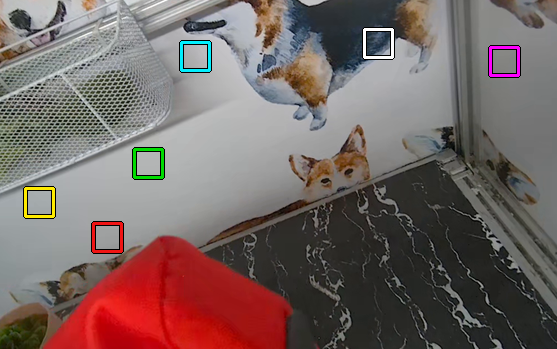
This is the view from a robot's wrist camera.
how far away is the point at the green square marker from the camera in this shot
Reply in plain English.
Maybe 63.6 centimeters.

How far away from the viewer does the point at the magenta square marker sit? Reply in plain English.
The depth is 48.2 centimeters.

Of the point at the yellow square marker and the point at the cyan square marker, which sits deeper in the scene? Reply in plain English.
the point at the yellow square marker

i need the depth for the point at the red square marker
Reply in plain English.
I'd say 73.9 centimeters.

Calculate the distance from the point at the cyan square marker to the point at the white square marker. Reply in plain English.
26.8 centimeters

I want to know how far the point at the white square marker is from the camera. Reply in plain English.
Close to 53.1 centimeters.

